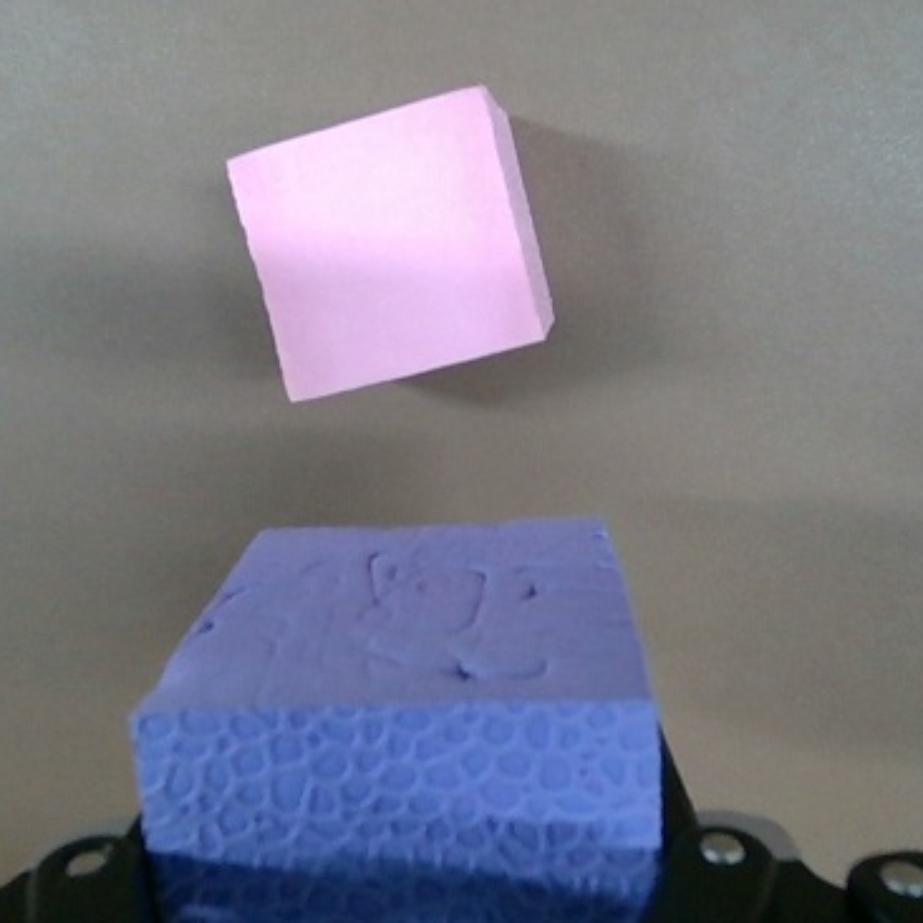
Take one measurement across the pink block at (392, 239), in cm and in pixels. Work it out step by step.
Actual size ≈ 5.8 cm
Opposite edges: (361, 120), (426, 369)
Size in the image = √((426 - 361)² + (369 - 120)²) = 257 px
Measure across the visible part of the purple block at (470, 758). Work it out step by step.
Actual size ≈ 5.9 cm
Opposite edges: (139, 771), (655, 752)
Size in the image = √((655 - 139)² + (771 - 752)²) = 516 px
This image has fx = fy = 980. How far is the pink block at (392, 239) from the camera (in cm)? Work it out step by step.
Depth = focal length × actual size / size in the image = 980 × 5.8 / 257 = 22.1 cm
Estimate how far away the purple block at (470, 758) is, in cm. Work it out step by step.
Depth = focal length × actual size / size in the image = 980 × 5.9 / 516 = 11.2 cm
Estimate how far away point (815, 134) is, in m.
0.26
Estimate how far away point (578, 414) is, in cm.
28.4
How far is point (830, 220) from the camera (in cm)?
26.6
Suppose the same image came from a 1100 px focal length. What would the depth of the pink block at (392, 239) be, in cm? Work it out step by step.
Depth = focal length × actual size / size in the image = 1100 × 5.8 / 257 = 24.8 cm
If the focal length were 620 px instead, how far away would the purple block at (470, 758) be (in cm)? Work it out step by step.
Depth = focal length × actual size / size in the image = 620 × 5.9 / 516 = 7.1 cm
